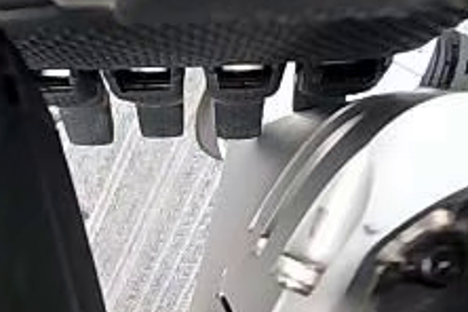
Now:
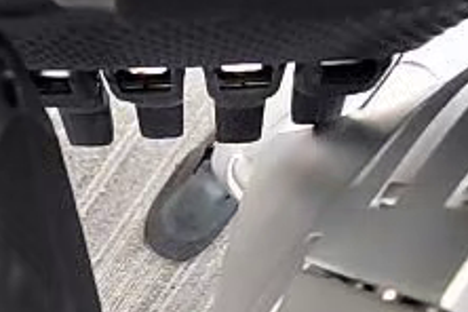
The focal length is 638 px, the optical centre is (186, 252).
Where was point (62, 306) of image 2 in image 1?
on the gripper
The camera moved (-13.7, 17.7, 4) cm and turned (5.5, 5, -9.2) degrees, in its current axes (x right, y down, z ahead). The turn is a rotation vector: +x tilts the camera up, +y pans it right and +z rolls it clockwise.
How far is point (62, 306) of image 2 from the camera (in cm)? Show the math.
In image 1: it moves with the camera, so can't triangulate
Estimated depth ~ 6.1 cm
